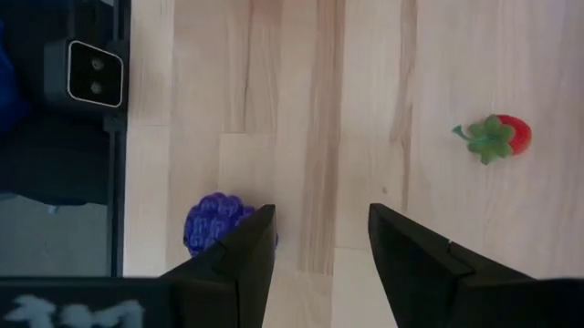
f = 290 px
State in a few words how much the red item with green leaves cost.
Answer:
Can't tell from the photo.
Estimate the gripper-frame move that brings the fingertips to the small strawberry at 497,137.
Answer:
Right: 107mm; up: 13mm; forward: 66mm.
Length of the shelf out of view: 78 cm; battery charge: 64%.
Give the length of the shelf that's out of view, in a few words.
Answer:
78 cm
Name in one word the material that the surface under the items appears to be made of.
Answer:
Wood
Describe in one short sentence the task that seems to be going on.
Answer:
A gripper seems to be about to pick up an item from a table.
